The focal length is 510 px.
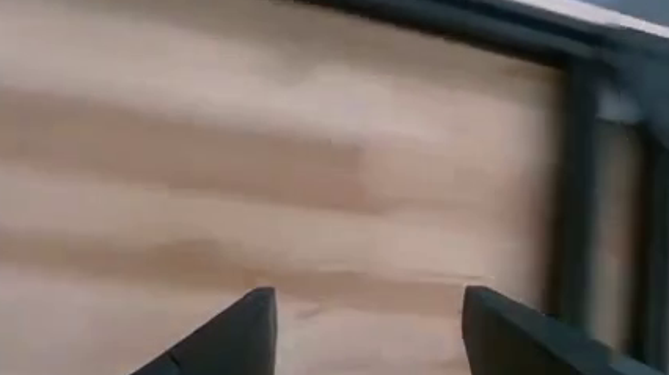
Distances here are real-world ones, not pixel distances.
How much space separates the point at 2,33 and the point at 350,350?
21.1cm

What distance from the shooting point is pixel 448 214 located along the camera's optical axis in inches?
10.38

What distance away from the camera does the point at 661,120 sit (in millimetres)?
282

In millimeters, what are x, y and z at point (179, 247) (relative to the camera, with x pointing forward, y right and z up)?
(229, -70, -27)

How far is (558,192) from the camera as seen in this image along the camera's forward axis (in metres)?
0.281

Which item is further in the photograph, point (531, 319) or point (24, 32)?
point (24, 32)

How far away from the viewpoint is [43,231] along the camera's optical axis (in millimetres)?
215

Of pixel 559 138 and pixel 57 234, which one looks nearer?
pixel 57 234

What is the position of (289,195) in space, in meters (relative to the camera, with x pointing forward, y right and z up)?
(0.245, -0.021, -0.004)

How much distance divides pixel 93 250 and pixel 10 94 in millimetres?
76

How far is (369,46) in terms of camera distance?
26.6 centimetres

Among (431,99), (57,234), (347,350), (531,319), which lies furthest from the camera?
(431,99)

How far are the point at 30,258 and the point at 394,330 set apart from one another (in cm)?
16.8

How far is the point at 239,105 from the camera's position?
245 millimetres

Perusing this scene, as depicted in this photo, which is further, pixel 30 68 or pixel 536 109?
pixel 536 109

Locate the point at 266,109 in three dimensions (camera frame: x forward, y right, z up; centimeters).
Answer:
(24.8, -3.3, 3.7)

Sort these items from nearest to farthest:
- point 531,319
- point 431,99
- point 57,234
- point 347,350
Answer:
point 531,319, point 57,234, point 347,350, point 431,99

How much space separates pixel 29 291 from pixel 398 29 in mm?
213

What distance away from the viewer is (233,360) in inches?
2.78

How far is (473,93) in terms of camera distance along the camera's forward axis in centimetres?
27.7

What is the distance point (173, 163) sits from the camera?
0.765ft

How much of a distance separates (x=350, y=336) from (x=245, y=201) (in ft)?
0.268

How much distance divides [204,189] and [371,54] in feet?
0.356
